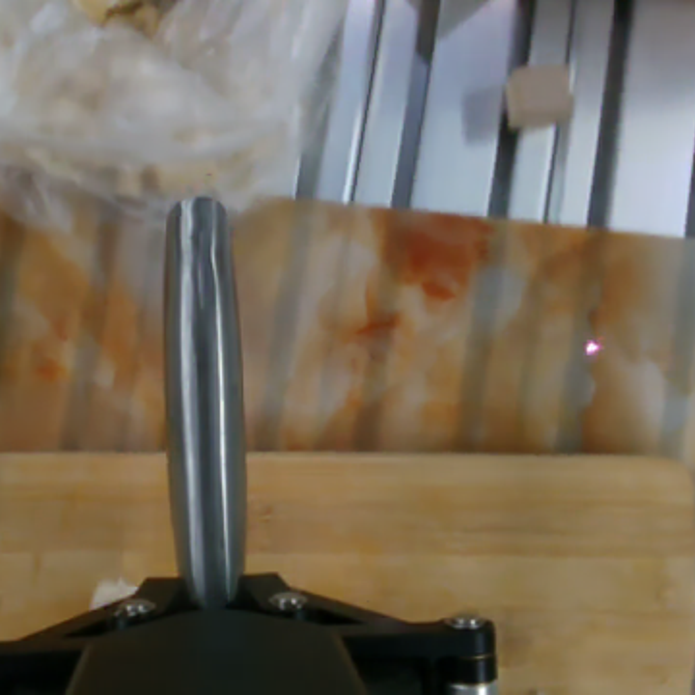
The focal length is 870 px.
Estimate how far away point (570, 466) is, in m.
0.338
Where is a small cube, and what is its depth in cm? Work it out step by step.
Position in the image: (541, 83)
Opposite edges: (539, 66), (539, 126)
Span in the image = 126 − 66 = 60 px
True span ≈ 2.4 cm
Distance = focal length × true span ÷ span in the image = 870 × 2.4 ÷ 60 = 34.8 cm
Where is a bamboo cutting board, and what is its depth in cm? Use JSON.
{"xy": [545, 541], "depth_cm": 33.6}
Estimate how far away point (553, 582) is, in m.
0.334
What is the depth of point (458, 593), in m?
0.336
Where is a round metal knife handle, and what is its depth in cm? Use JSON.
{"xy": [201, 298], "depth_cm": 16.1}
